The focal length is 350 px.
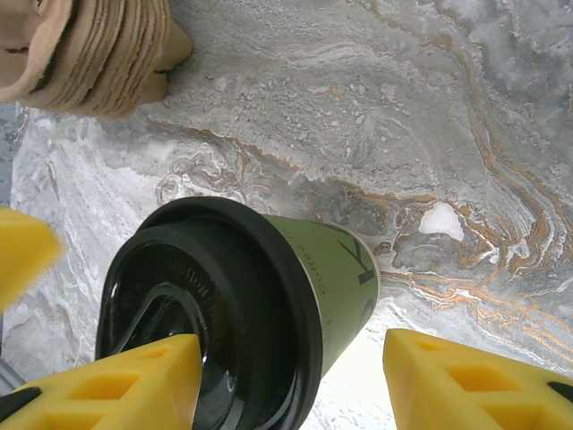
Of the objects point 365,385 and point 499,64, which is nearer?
point 499,64

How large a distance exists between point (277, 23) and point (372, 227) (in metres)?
0.148

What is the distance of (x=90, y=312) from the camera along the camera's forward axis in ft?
1.172

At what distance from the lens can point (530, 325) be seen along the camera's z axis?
158 millimetres

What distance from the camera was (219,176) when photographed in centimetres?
25.8

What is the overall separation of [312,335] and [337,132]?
13.9 cm

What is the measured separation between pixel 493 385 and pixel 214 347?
6.6 centimetres

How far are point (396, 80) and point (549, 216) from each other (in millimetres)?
100

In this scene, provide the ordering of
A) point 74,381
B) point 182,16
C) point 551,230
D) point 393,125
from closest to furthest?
point 74,381 → point 551,230 → point 393,125 → point 182,16

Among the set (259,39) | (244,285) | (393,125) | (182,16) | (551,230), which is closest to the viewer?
(244,285)

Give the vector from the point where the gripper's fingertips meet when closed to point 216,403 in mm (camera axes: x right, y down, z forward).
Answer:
(-21, 17, 3)

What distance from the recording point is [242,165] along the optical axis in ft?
0.809

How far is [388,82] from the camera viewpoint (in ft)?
0.626

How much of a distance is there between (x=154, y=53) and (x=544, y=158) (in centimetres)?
22.7

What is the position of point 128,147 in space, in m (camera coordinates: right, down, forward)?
(-0.146, -0.062, 0.318)

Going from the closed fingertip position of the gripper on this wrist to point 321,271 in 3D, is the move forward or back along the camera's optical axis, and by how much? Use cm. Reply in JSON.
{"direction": "forward", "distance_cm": 2.5}

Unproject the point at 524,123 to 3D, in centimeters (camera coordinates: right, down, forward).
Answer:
(10.8, -4.2, 15.8)

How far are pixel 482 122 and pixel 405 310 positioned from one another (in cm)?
10.3

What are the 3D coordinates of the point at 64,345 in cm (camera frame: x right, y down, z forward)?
(-25.0, 14.6, 38.8)

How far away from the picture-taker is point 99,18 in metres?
0.185

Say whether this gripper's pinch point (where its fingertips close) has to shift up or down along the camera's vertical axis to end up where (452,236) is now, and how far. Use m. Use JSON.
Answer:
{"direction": "up", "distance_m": 0.025}

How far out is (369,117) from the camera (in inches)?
7.76

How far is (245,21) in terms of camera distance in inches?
9.58

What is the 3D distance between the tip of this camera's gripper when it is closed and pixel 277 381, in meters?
0.012

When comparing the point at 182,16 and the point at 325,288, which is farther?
the point at 182,16

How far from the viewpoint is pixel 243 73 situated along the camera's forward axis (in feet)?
0.804

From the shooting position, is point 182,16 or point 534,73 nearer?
point 534,73
